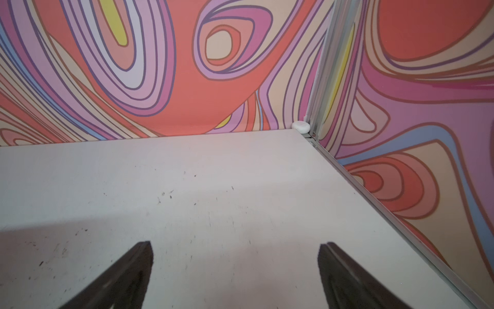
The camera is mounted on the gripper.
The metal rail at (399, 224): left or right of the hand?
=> Right.
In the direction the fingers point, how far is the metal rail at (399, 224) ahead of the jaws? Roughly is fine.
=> I'd say 135 mm.
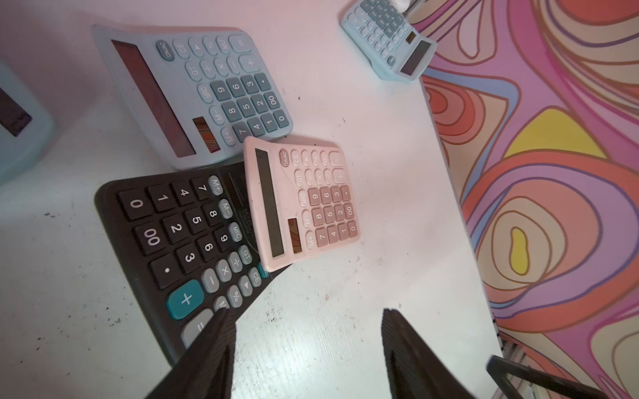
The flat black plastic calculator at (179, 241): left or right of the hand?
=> Left.
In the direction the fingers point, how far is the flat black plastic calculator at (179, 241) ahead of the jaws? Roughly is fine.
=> I'd say 63 mm.
